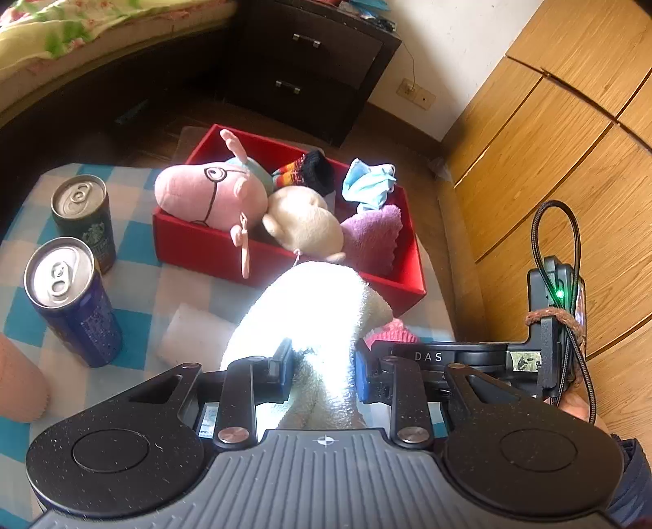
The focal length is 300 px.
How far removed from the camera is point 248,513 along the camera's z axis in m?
0.039

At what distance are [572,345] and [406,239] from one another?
0.836ft

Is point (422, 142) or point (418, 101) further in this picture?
point (422, 142)

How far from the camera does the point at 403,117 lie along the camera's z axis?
50.30 inches

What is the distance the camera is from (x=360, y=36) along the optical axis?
0.725 m

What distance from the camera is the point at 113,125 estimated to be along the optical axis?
2.290 feet

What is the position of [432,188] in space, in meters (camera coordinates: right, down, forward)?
(0.460, -0.375, 1.222)

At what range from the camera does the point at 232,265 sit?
11.09 inches

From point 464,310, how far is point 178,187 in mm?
768

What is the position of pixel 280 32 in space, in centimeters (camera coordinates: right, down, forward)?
(-14.5, -78.3, 74.6)

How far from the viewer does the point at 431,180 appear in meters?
1.259

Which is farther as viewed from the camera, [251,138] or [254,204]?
[251,138]

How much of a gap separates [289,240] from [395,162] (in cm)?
108.6

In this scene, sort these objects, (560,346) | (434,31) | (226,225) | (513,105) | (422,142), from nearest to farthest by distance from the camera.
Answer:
(560,346) → (226,225) → (513,105) → (434,31) → (422,142)

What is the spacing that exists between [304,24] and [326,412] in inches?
40.85

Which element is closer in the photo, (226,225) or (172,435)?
(172,435)

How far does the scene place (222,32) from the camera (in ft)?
2.335

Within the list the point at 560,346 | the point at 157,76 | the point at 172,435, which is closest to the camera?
the point at 172,435

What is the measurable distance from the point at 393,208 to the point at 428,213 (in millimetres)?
820

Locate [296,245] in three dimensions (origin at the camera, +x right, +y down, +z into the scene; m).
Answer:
(-0.025, -0.027, 0.268)

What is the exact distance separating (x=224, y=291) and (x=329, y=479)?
0.272 meters

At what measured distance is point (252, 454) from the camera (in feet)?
0.178

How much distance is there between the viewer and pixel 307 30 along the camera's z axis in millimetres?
733
